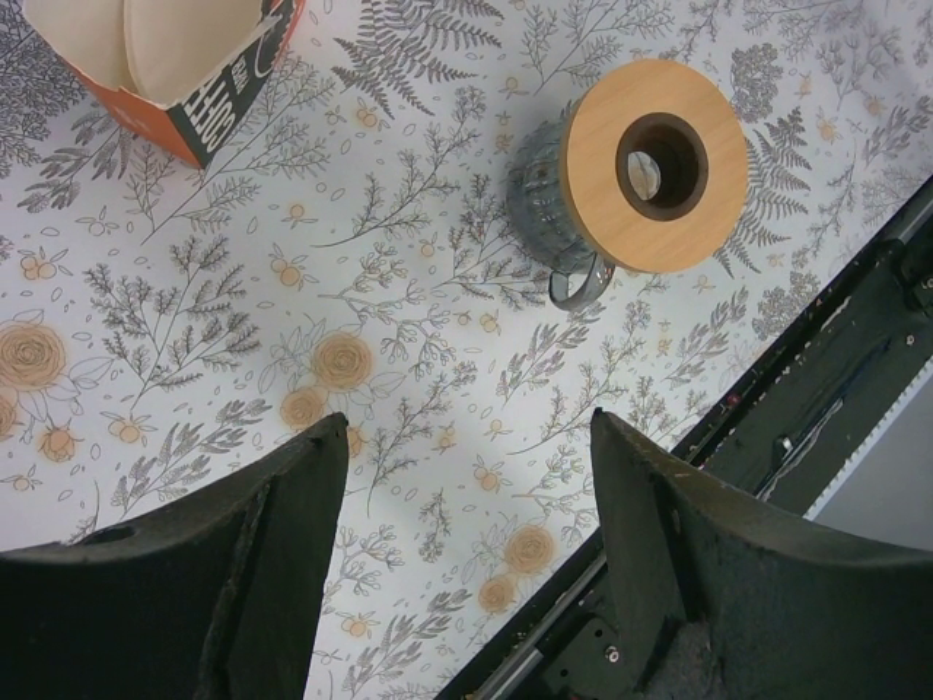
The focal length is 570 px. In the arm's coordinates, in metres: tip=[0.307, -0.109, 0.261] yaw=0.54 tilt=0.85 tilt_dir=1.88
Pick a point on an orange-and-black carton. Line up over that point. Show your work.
Orange-and-black carton: at (180, 69)
Spot straight below the gripper: (378, 364)
Error right in the image ≈ -0.111 m
Error up in the image ≈ 0.169 m
Image right, in the arm's axes = (cos(yaw), sin(yaw)) = (cos(0.54), sin(0.54)) = (0.858, 0.514)
Image up, in the arm's axes = (-sin(yaw), cos(yaw)) = (-0.514, 0.858)
Move = error right × image right + error up × image up = -0.111 × (0.858, 0.514) + 0.169 × (-0.514, 0.858) = (-0.182, 0.088) m
Target = tip + move = (0.307, -0.109) + (-0.182, 0.088) = (0.125, -0.021) m
Distance to move = √((-0.182)² + 0.088²) = 0.202 m
Lined up before moving (within 0.02 m)? 0.202 ≥ 0.02, so no
